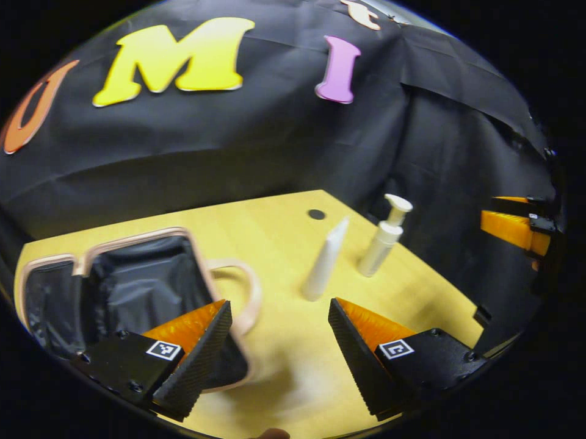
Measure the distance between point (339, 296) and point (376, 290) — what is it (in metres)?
0.086

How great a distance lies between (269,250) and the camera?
0.402 m

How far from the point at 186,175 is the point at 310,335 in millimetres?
463

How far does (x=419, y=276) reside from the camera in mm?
383

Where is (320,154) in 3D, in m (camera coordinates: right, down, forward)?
(0.093, -0.243, 0.602)

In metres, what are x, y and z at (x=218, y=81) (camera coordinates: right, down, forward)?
(-0.165, -0.363, 0.309)

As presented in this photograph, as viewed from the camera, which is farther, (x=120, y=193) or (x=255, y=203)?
(x=255, y=203)

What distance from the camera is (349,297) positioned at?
31.6cm

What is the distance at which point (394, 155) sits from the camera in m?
0.761

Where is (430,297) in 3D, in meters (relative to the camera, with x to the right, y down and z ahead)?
(0.316, 0.198, 0.325)

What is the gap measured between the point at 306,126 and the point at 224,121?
0.242m

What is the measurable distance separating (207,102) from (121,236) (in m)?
0.415

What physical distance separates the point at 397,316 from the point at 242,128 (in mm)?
577

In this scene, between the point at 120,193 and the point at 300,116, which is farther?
the point at 300,116

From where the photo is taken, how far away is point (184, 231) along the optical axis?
0.307 metres

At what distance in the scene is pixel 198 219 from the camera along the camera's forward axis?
17.52 inches

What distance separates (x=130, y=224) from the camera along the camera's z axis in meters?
0.363

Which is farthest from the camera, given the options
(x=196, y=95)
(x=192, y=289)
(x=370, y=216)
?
(x=370, y=216)

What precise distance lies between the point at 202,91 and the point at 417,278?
2.306 ft

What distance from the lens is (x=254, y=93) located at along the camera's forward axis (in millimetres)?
376

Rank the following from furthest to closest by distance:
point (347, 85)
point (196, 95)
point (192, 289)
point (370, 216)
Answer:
point (370, 216), point (347, 85), point (196, 95), point (192, 289)

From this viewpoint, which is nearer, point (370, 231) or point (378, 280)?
point (378, 280)

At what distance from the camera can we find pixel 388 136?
0.710 m
